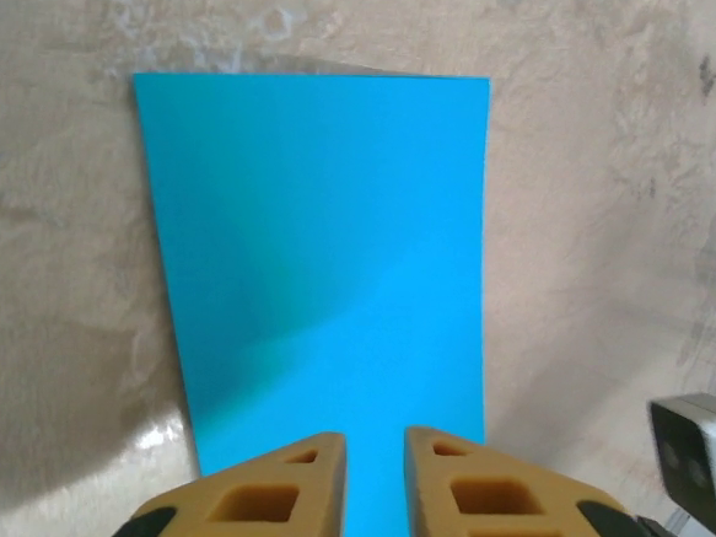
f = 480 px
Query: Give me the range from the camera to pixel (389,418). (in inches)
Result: ~5.6 inches
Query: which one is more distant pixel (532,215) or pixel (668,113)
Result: Pixel (668,113)
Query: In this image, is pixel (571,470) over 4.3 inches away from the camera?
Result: Yes
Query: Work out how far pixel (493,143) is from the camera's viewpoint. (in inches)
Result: ~5.7 inches
